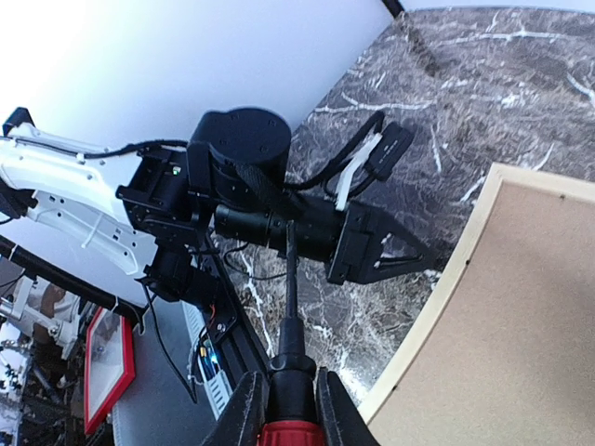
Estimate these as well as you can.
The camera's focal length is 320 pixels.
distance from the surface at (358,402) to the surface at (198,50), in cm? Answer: My estimate is 63.8 cm.
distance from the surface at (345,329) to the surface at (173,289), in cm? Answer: My estimate is 26.7 cm.
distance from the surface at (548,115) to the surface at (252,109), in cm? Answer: My estimate is 33.6 cm.
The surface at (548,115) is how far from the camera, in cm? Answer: It's 27.2 cm away.
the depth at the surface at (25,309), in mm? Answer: That's 928 mm.
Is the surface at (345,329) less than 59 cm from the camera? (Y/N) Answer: Y.
